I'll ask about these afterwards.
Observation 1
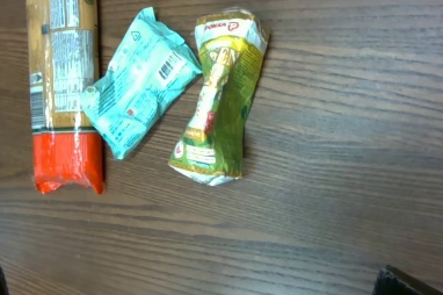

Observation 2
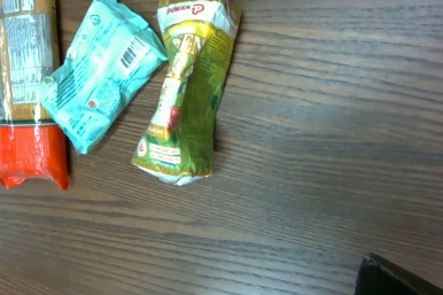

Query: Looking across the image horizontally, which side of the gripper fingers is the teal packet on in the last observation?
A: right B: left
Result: B: left
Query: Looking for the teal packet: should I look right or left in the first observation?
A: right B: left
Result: B: left
